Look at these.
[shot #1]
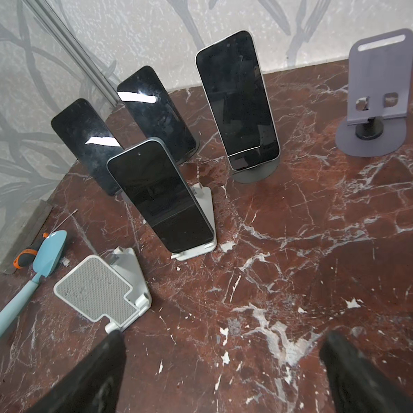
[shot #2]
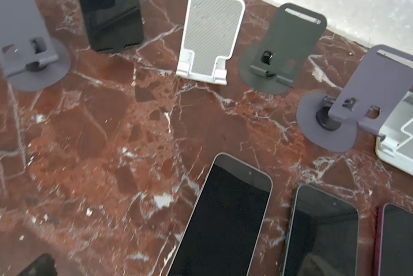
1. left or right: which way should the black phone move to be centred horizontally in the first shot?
right
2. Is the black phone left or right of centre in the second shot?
right
